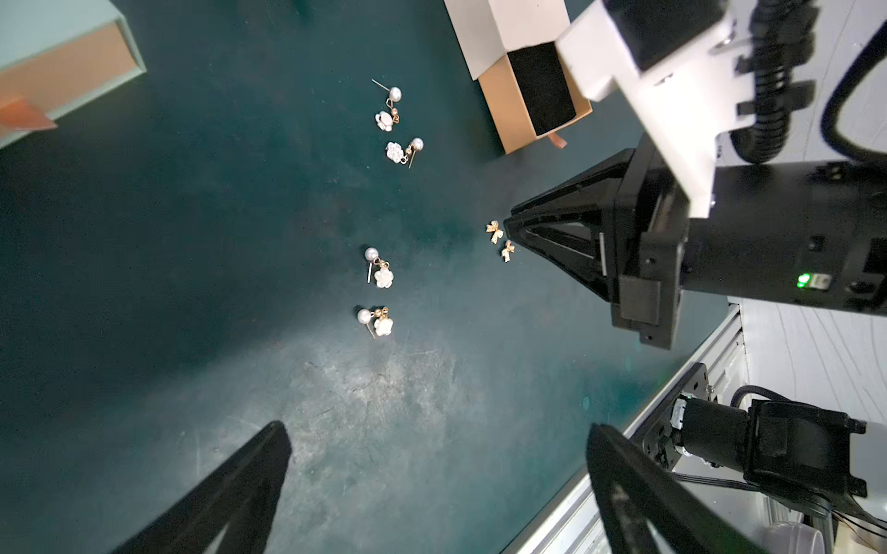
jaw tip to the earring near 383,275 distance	10.8 cm
